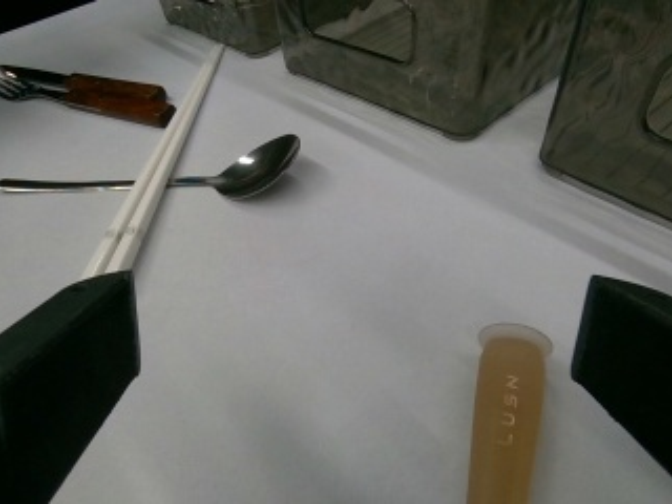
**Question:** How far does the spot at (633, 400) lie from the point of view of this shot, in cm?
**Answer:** Around 8.0 cm.

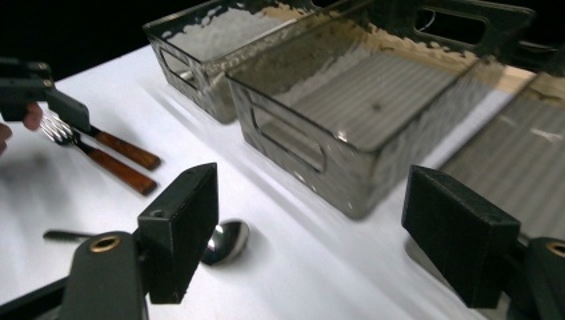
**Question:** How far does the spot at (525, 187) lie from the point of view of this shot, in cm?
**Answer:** Around 22.3 cm.

